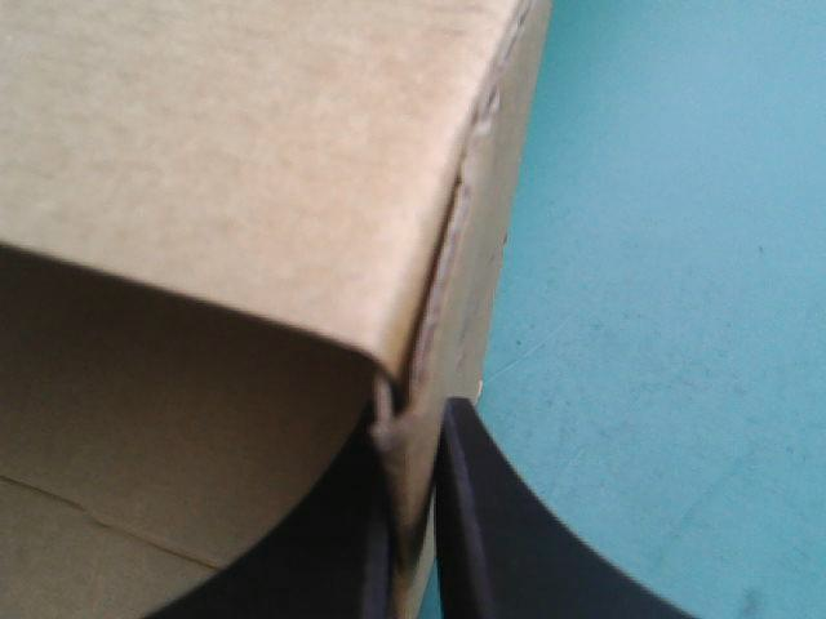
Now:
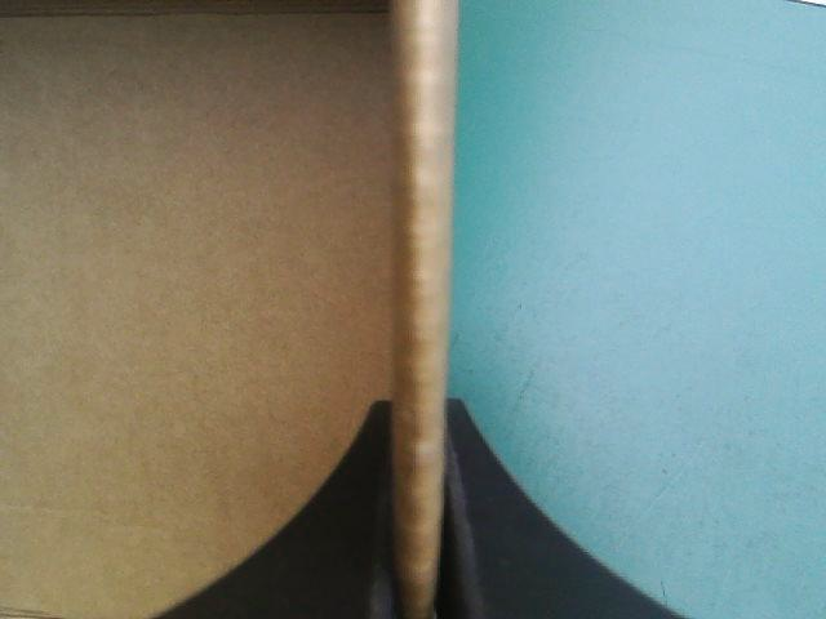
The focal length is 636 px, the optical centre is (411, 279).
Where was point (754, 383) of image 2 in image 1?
[630, 263]
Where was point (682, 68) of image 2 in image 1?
out of view
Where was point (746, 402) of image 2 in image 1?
[617, 281]
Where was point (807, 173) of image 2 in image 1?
[724, 75]
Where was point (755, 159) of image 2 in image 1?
[672, 54]
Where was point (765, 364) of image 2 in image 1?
[647, 245]
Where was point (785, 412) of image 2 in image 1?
[659, 296]
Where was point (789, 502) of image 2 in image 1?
[647, 391]
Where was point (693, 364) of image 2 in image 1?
[566, 235]
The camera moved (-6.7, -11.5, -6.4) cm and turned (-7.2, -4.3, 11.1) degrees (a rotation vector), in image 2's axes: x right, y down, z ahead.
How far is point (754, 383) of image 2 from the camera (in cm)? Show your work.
Match in image 1: (630, 263)
Lens distortion: small
Corrected for the turn = (630, 263) rotated by (7.2, 4.3, -11.1) degrees = (673, 132)
Shift in y = 132 - 383 = -251 px
Pixels from centre = 132 - 279 = -147 px
Depth = (focal length × move down - pixels from centre × move ahead) / shift = (636 × (-11.5) - (-147) × (-6.4)) / (-251) = (-7314 - 940.8) / (-251) = -8254.8 / (-251) = 32.9 cm
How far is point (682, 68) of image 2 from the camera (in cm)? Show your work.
Match in image 1: out of view, so can't triangulate
Depth ≈ 39.7 cm
